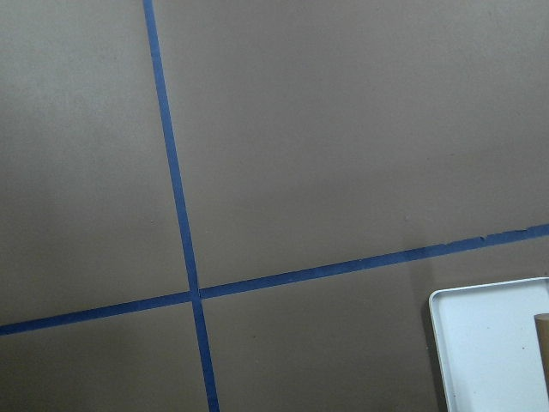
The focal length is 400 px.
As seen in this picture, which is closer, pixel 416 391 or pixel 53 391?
pixel 416 391

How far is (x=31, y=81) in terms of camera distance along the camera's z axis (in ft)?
1.407

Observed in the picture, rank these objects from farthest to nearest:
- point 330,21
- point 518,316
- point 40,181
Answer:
point 40,181 > point 330,21 > point 518,316

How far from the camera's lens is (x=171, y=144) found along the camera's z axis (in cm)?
39.9

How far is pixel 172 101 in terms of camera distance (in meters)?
0.403

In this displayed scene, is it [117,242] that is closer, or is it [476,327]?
[476,327]

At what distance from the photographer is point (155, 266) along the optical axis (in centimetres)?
38.9

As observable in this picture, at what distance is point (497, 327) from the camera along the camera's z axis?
0.340 m

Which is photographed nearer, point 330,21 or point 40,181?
point 330,21

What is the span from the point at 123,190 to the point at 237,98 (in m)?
0.147

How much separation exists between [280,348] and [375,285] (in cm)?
10.4

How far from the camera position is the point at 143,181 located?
1.311ft

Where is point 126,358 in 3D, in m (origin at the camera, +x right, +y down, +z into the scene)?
(-0.143, 0.144, 0.384)

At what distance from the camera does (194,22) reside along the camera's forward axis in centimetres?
40.8

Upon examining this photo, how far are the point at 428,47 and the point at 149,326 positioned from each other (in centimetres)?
37.3

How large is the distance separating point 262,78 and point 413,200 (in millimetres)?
185

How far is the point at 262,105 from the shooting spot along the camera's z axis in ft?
1.278

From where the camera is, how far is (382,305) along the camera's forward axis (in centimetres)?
35.6

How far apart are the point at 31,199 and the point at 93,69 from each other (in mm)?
150

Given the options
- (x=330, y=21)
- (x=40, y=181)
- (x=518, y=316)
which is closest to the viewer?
(x=518, y=316)

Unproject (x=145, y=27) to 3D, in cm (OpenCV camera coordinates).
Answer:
(-13.5, -18.9, 41.6)

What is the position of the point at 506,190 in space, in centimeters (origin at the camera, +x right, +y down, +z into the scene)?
(20.4, -1.5, 35.1)

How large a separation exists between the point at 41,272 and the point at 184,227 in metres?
0.157
